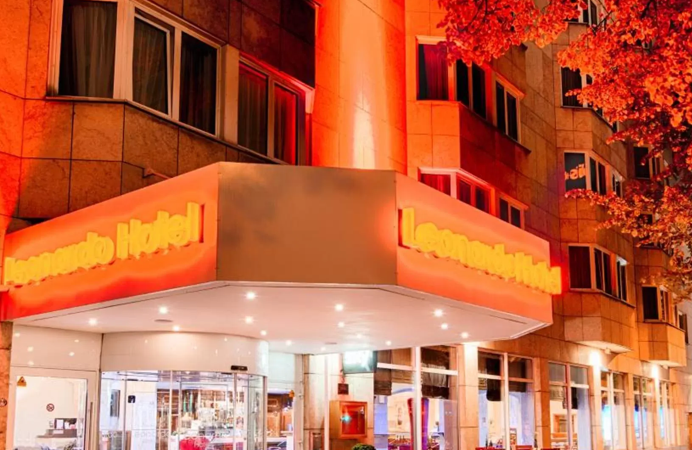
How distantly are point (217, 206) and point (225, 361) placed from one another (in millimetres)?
5238

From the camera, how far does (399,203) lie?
402 inches

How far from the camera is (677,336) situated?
32960mm

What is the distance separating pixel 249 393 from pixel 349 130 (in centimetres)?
680

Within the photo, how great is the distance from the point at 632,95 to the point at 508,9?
306cm

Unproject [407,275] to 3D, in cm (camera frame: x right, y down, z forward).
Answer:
(80, 65, 1017)

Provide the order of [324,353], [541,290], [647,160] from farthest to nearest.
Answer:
[647,160], [324,353], [541,290]

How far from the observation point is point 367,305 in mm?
11462

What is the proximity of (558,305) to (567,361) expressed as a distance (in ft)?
6.14

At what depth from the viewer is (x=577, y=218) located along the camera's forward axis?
26.4 meters

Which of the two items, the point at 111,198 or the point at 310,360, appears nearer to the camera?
the point at 111,198

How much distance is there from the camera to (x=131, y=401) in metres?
14.1

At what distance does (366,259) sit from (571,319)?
58.7 ft

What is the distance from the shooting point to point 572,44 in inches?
505

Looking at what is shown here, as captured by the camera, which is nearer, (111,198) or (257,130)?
(111,198)

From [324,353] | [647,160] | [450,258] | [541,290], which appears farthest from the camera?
[647,160]

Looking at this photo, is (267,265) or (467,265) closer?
(267,265)

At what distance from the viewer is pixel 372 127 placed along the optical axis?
758 inches

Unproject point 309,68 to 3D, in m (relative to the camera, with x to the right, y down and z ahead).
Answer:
(-0.75, -3.35, 17.55)

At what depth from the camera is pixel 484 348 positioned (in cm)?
2205

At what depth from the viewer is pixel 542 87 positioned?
2652 cm

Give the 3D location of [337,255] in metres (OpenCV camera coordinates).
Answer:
(-0.10, 0.38, 9.83)

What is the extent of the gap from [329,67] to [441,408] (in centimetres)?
905
